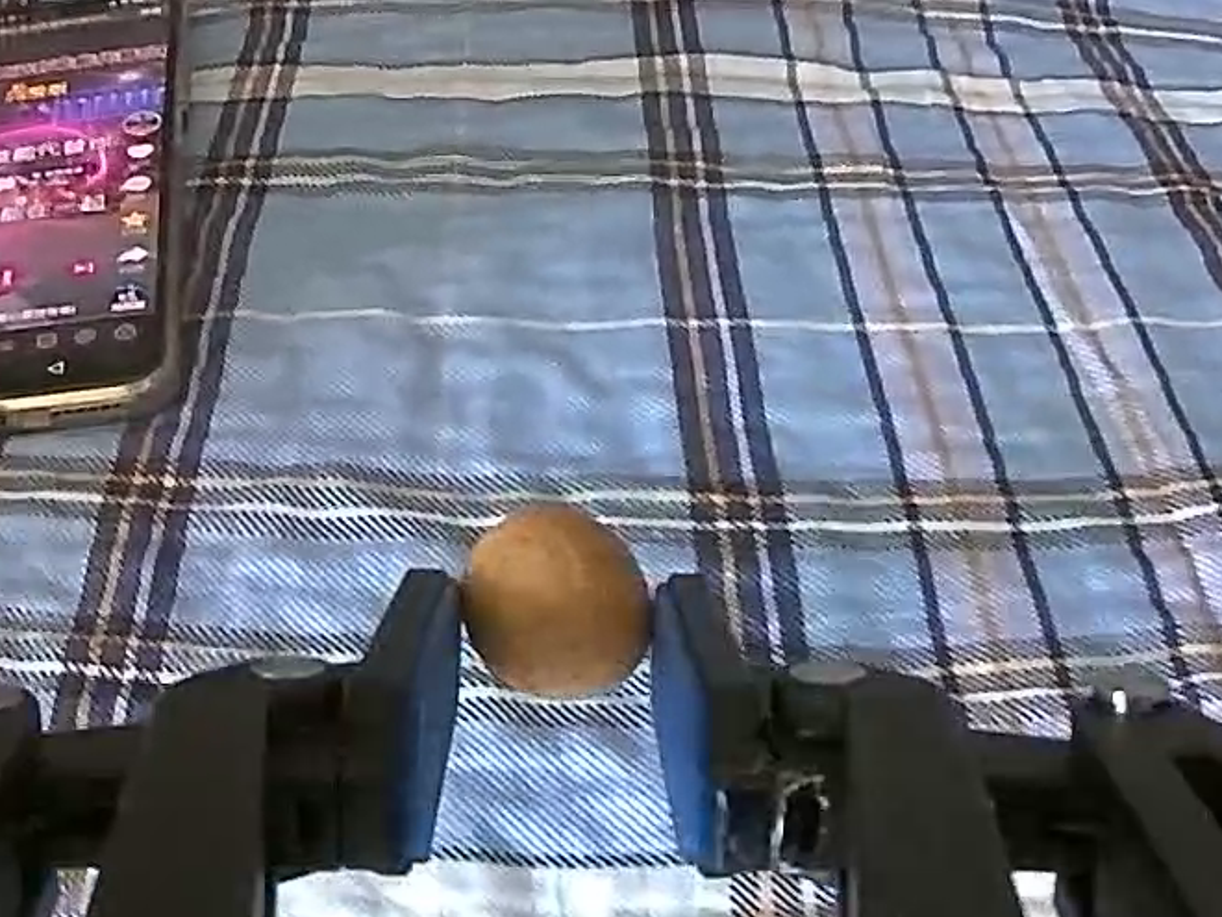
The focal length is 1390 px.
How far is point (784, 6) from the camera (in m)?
0.371
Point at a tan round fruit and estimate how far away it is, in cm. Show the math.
Pixel: (556, 606)
Endpoints: (555, 504), (555, 695)
Size in the image = 695 − 504 = 191 px
True size ≈ 2.1 cm
Depth = focal length × true size / size in the image = 1390 × 2.1 / 191 = 15.3 cm
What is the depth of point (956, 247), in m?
0.299
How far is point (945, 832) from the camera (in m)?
0.079
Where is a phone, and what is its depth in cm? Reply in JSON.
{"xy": [10, 288], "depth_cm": 27.6}
